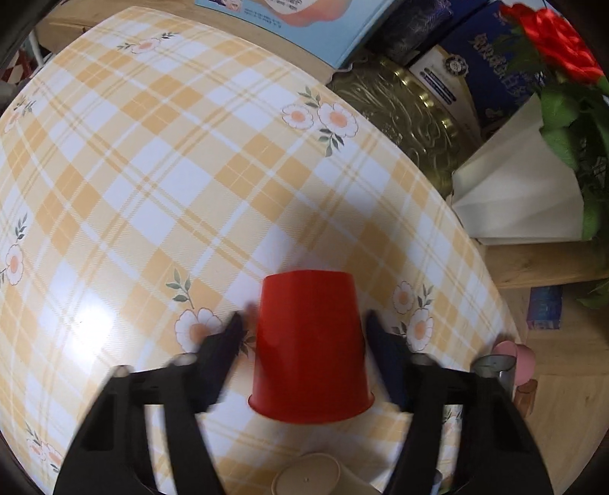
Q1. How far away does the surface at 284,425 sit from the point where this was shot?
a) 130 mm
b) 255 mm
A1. a

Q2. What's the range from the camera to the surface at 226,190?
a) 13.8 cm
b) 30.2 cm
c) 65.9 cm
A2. a

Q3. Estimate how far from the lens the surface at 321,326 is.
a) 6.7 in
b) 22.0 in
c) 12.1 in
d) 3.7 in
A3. d

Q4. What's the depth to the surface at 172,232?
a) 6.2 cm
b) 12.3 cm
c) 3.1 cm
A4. b

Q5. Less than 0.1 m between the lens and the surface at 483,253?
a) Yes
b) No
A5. b

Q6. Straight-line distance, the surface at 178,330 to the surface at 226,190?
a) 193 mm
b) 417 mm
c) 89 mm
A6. c

